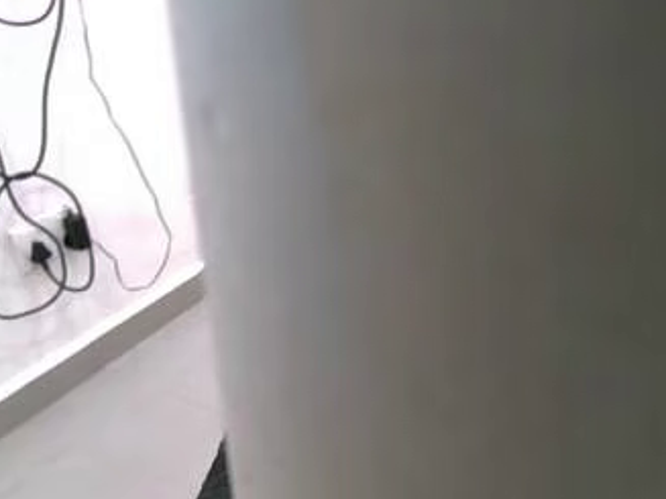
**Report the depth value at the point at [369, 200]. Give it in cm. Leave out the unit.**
4.8

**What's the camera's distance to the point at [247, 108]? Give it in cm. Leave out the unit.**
5.1

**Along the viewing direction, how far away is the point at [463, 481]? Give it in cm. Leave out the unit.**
5.1

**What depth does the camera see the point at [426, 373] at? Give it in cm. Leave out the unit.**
5.0

